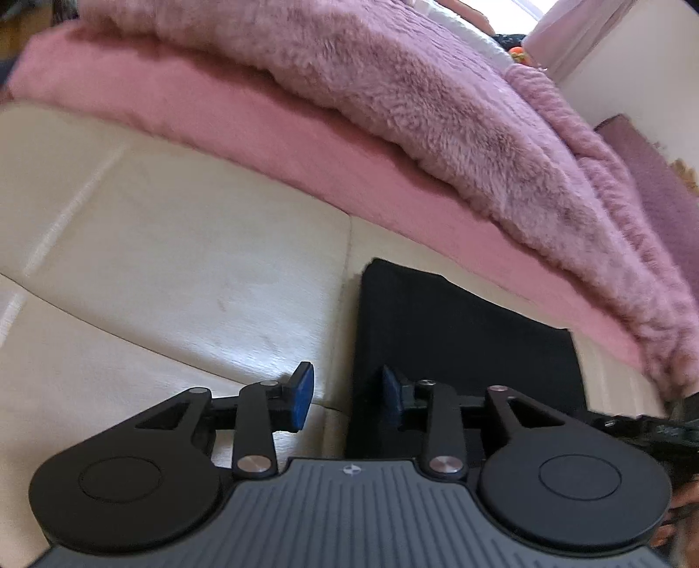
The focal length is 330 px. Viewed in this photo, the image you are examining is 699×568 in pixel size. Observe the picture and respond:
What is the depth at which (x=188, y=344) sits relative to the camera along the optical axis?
16.3 cm

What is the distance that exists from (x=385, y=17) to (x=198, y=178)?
2.953 ft

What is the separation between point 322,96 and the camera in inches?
10.69

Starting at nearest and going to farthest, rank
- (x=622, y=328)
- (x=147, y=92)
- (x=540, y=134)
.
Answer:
1. (x=147, y=92)
2. (x=622, y=328)
3. (x=540, y=134)

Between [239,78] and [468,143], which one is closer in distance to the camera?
[239,78]

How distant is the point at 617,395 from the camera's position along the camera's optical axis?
1.223 ft

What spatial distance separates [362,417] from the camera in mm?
158

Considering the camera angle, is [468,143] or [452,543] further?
[468,143]

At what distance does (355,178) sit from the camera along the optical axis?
0.970 feet

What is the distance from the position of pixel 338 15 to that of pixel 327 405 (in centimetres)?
33.9

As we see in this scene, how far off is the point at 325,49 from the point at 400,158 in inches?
5.49

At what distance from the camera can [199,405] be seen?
0.265 feet

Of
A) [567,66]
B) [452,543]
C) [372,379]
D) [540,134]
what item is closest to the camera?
[452,543]

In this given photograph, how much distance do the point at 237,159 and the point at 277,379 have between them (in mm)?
184

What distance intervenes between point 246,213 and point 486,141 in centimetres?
25.9

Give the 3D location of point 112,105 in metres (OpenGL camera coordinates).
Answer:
(-0.225, 0.172, -0.207)

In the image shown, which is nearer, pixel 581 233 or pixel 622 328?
pixel 581 233

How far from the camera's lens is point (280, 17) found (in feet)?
0.715

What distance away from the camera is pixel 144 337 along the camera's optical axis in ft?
0.499

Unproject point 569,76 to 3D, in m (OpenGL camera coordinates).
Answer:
(1.495, 1.452, -1.489)

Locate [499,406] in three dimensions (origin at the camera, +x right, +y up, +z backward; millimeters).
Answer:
(42, -33, -81)

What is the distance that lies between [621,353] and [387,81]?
0.606 m

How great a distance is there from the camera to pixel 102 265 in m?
0.156
